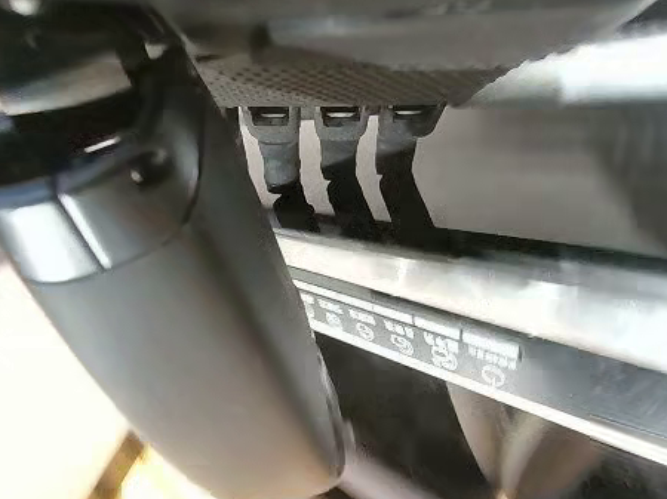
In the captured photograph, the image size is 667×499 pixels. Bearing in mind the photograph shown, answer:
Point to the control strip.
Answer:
[424, 342]

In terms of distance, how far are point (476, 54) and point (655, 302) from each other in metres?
0.071

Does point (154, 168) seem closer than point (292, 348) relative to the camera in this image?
Yes

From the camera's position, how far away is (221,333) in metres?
0.063

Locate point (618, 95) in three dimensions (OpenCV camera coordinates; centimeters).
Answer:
(7.4, -3.9, 12.6)

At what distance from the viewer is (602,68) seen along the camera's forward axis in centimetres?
12.4

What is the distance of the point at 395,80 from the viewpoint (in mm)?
73

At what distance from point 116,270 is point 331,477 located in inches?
2.72

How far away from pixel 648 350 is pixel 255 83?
0.320ft

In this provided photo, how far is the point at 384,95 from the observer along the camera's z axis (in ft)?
0.263

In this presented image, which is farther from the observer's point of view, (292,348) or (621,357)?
(621,357)

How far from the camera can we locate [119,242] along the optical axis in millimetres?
52

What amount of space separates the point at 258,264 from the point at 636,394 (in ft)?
0.325

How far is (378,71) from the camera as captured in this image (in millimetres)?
70

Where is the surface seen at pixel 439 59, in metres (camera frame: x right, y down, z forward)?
(0.015, -0.026, 0.067)

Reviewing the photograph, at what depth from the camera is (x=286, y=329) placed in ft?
0.237

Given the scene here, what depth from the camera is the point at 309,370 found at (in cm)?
8.0

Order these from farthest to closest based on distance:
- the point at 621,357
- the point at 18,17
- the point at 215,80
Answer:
the point at 621,357 → the point at 215,80 → the point at 18,17
